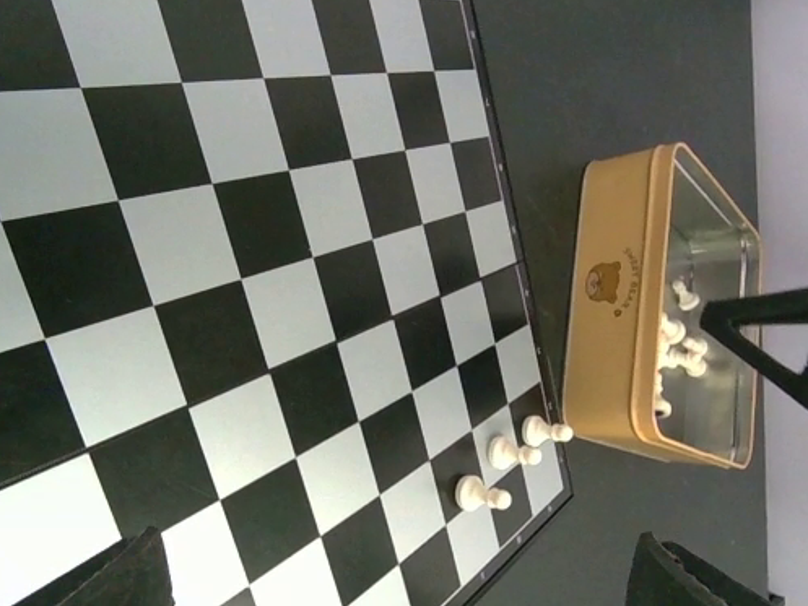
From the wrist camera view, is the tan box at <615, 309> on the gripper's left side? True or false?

False

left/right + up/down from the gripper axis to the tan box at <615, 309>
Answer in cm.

right: 12.1 / down: 6.4

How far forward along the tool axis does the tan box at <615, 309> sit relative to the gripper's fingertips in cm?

27.3

